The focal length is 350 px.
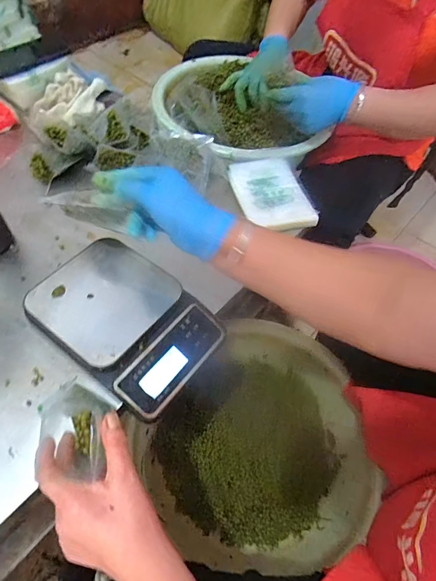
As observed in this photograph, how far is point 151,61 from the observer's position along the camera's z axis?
5.447 ft

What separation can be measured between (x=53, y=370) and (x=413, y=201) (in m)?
1.389

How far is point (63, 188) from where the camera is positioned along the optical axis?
0.585 meters

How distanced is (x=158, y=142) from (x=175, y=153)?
0.103ft

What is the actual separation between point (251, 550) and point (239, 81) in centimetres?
87.6

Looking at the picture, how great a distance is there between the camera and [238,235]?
1.176 feet

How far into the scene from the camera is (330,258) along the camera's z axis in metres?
0.369

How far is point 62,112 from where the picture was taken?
2.211ft

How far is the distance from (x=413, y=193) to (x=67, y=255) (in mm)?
1308

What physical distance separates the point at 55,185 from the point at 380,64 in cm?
65.0

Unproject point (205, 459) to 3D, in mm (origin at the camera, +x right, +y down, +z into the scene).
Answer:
(-21, 276, 547)

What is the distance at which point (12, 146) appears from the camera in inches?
26.43

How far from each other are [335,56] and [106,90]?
0.489 metres

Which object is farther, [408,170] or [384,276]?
[408,170]

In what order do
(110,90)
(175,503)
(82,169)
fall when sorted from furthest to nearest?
(110,90) → (82,169) → (175,503)

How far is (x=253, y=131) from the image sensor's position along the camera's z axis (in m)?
0.764

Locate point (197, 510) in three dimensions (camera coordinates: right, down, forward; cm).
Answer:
(-3.3, 35.3, 53.1)

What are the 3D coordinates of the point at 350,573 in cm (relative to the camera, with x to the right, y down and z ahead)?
(13.2, 28.5, 33.6)

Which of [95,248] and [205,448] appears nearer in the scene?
[95,248]

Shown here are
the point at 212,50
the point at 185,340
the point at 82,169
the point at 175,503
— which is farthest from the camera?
the point at 212,50

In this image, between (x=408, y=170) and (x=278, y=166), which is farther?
(x=408, y=170)

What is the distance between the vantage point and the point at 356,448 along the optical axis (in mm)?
551

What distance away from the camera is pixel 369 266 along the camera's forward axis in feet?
1.197
